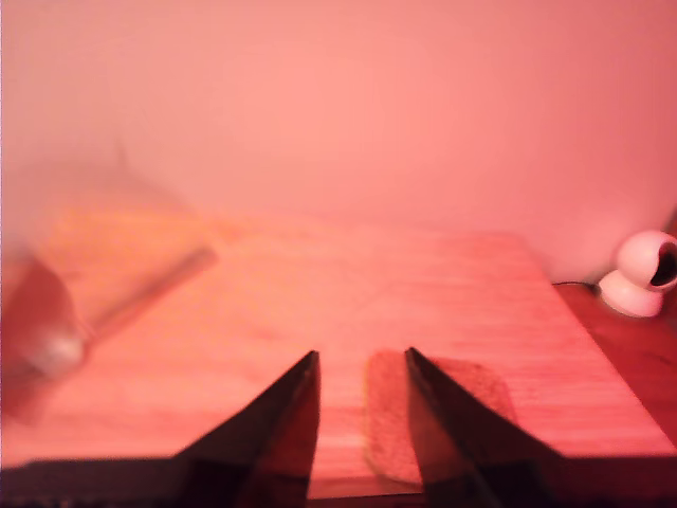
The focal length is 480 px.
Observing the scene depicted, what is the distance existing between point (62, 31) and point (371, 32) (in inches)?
12.43

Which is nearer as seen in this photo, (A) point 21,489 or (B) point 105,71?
(A) point 21,489

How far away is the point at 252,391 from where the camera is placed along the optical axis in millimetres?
308

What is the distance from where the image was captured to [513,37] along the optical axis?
0.521 meters

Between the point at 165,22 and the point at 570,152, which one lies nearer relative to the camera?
the point at 165,22

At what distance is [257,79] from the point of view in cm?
53.4

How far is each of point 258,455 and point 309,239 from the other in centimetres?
39.0

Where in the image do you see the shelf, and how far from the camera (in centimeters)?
[318, 297], 39.8 centimeters

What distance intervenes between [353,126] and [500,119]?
7.19 inches

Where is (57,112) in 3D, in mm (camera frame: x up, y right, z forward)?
(167, -324, 531)

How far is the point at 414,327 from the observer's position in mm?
402

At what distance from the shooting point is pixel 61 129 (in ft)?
1.776

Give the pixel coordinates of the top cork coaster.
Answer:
[475,388]

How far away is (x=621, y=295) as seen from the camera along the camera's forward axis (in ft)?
2.351

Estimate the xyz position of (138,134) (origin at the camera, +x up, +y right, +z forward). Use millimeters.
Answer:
(149, -245, 554)

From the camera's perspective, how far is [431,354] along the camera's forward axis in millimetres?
380

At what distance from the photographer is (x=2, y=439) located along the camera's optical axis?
28.8 centimetres

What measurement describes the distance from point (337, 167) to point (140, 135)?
0.234 metres

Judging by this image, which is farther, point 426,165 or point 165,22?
point 426,165
